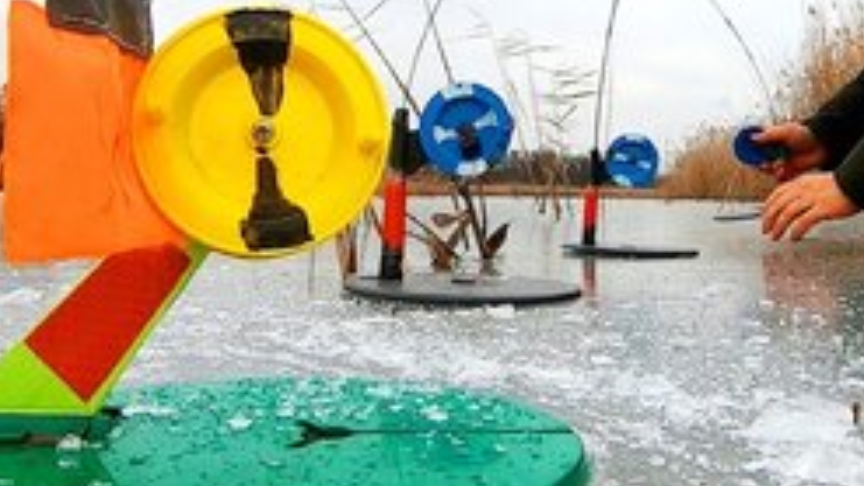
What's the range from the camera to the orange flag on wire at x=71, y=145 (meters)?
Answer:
Its depth is about 0.399 meters.
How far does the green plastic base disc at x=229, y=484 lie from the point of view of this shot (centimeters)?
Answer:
About 40.2 centimeters from the camera.
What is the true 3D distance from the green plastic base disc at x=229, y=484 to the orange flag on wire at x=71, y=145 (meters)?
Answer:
Estimated: 0.103 meters.
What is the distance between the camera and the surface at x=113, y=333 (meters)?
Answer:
The depth is 0.455 meters.
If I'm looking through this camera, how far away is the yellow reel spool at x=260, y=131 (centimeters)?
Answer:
43.0 centimeters, roughly.
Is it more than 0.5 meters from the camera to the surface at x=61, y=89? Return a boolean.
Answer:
False
